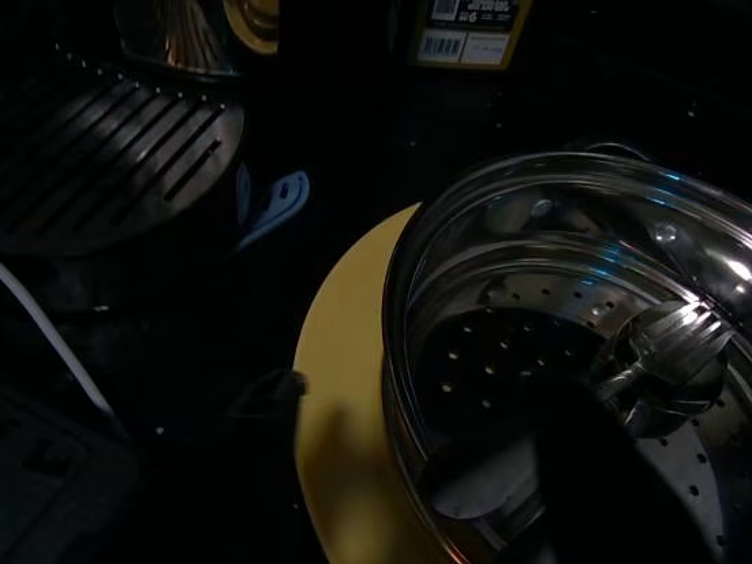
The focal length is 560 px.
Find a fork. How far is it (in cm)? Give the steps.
Pixel: (666, 348)
Edges: (635, 331), (682, 382)
Size in the image = √((682 - 635)² + (382 - 331)²) = 69 px
Physical size ≈ 2.5 cm
Depth = focal length · physical size / size in the image = 560 · 2.5 / 69 = 20.3 cm
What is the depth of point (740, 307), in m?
0.222
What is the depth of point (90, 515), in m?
0.144
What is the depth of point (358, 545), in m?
0.160
